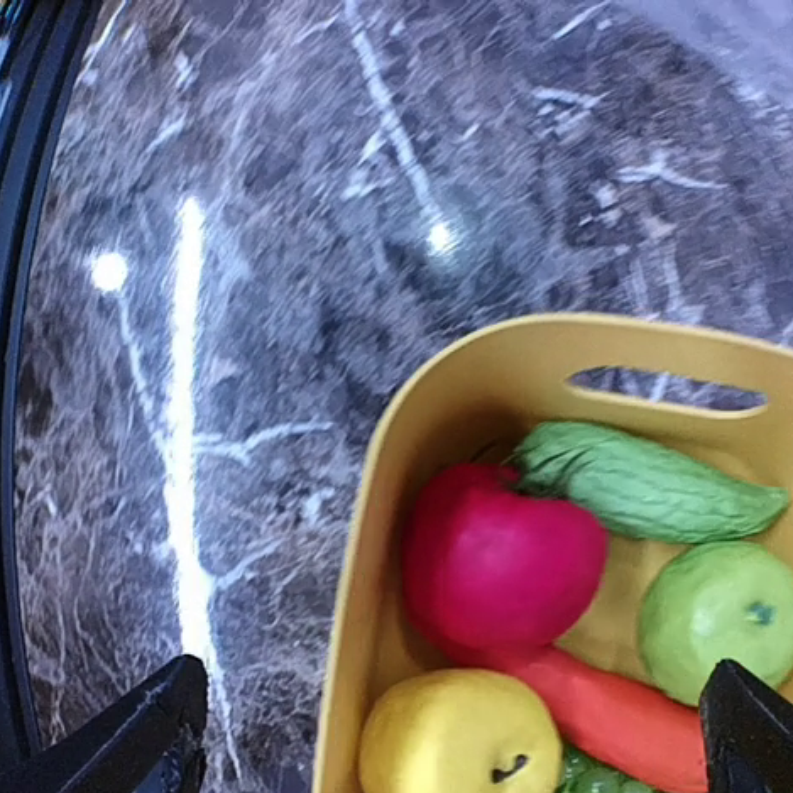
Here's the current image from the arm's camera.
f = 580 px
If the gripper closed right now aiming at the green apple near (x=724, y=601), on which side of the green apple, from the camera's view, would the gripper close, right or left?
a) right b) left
b
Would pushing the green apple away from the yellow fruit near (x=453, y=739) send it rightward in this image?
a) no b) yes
b
